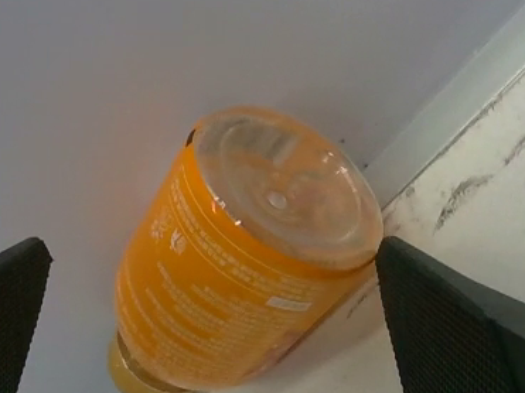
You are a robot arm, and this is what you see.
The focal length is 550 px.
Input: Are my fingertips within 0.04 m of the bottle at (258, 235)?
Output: yes
